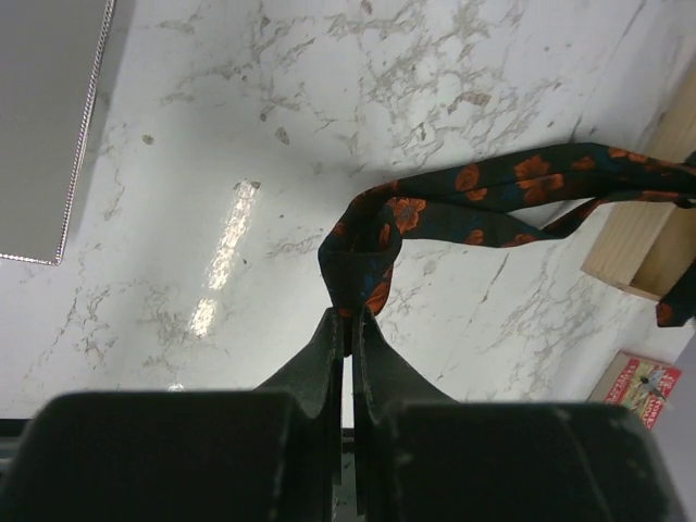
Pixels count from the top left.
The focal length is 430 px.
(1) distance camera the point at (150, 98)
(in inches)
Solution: The point at (150, 98) sits about 8.6 in away.
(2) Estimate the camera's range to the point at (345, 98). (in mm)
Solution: I'd estimate 264 mm.
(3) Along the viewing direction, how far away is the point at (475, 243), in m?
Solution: That's 0.363 m.
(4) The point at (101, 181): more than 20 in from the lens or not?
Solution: No.
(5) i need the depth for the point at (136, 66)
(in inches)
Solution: The point at (136, 66) sits about 8.2 in away.
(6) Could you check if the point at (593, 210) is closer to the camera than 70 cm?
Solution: Yes.
